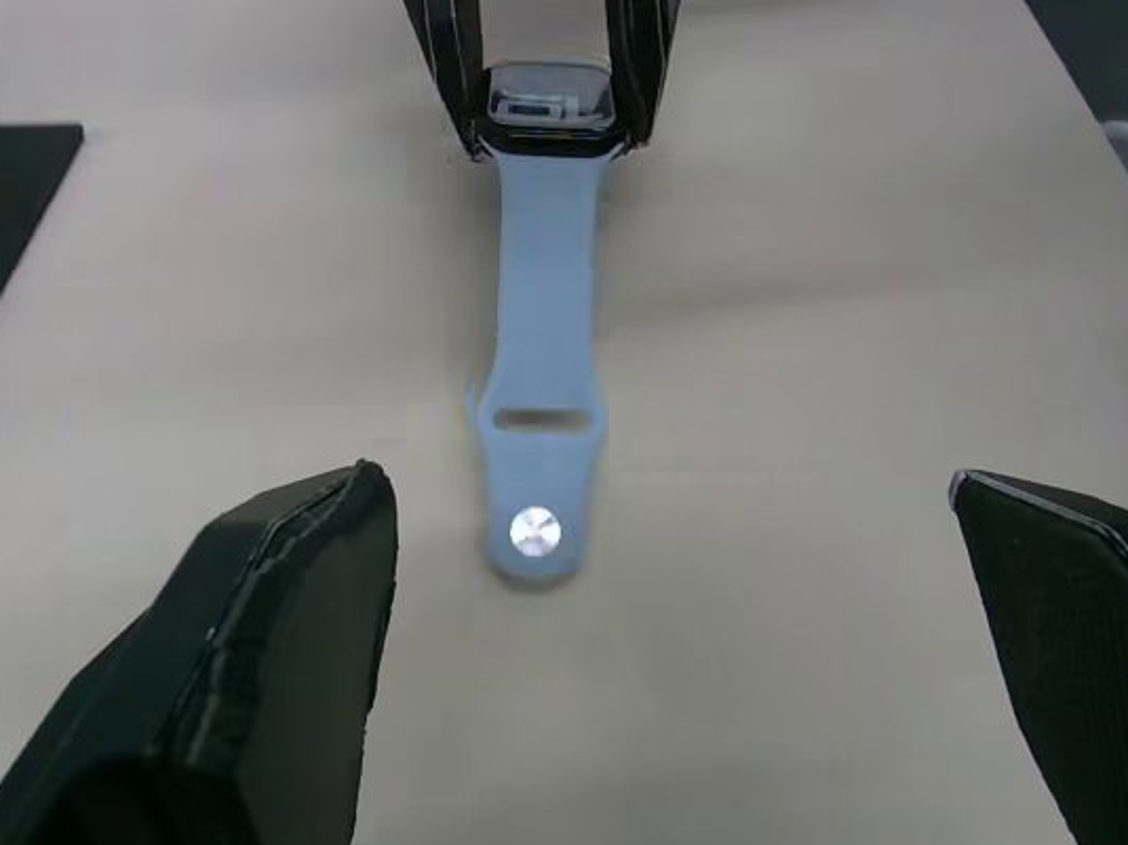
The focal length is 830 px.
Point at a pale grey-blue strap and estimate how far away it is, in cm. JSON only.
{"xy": [540, 407], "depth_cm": 19.1}
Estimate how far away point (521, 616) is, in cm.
16.8
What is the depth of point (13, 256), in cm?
23.3
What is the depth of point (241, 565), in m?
0.066
